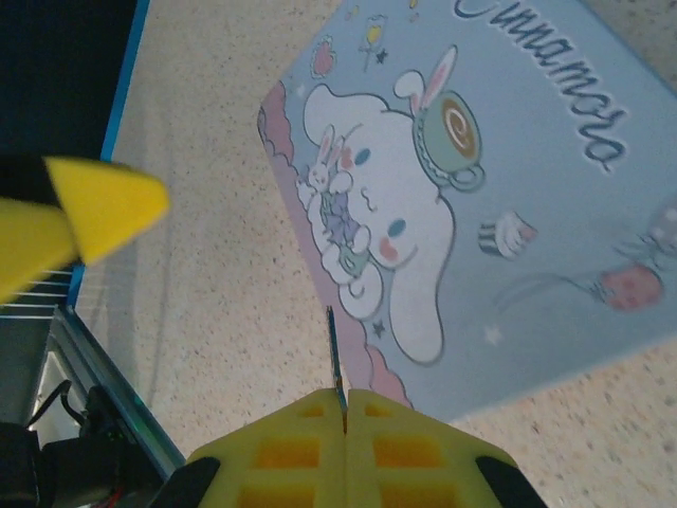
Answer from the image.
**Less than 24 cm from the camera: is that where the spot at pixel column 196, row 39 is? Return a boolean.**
false

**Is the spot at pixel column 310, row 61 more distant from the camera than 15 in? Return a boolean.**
false

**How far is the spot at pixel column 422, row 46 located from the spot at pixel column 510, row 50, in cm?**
3.4 cm

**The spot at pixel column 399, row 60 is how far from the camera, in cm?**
15.7 cm

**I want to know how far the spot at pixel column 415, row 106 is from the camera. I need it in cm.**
15.0 cm

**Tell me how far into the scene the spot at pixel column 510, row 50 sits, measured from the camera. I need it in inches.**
5.1 in

